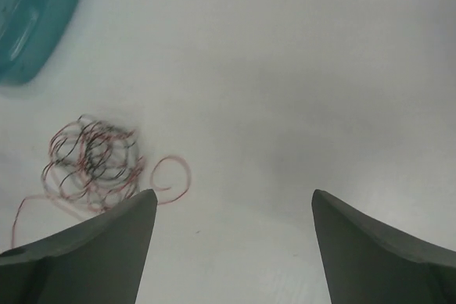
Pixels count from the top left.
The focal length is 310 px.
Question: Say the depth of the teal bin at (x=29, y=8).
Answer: 13.2 inches from the camera.

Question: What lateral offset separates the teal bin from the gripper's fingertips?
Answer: Around 9.1 inches to the left.

